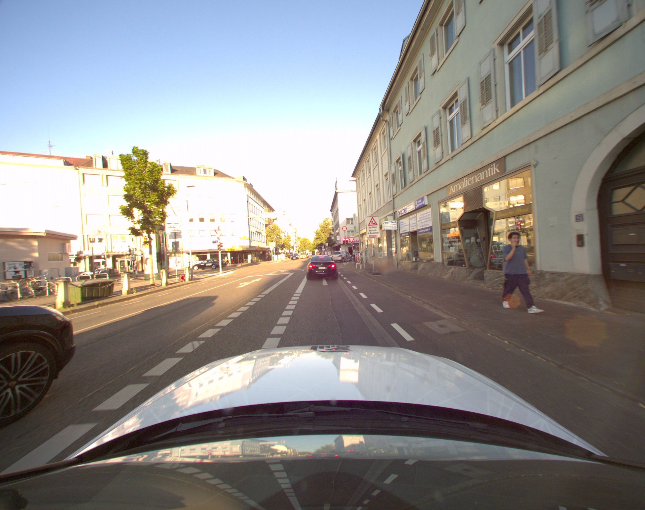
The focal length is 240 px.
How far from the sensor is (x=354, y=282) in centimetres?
1235

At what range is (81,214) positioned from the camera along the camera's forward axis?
3714cm

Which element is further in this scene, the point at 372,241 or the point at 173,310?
the point at 372,241

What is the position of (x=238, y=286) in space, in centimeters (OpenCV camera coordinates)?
(-445, 164, 1210)

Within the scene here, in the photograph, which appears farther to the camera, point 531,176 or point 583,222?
point 531,176

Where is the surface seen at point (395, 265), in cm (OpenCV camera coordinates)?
(484, 87, 1720)

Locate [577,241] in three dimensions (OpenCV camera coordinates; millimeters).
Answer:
(5220, -248, 5038)

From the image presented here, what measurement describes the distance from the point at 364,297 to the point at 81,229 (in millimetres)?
48735

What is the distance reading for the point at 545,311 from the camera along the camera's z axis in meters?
4.87

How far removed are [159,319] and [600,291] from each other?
9.69 meters

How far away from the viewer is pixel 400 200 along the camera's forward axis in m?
15.4

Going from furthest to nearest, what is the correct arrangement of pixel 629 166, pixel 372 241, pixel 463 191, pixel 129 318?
pixel 372 241, pixel 463 191, pixel 129 318, pixel 629 166

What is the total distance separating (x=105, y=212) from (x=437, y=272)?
1939 inches

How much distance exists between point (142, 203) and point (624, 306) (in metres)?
19.5

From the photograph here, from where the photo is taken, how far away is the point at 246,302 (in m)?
7.87

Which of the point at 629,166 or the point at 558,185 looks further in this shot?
the point at 558,185

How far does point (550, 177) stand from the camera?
18.1 feet

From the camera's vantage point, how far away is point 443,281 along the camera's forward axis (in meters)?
9.72

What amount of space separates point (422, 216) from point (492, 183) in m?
5.01

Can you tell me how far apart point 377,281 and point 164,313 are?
27.7 ft

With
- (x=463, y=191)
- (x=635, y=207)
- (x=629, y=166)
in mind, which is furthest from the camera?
(x=463, y=191)

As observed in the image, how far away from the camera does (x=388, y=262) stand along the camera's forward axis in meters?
18.9

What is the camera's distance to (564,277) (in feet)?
17.4
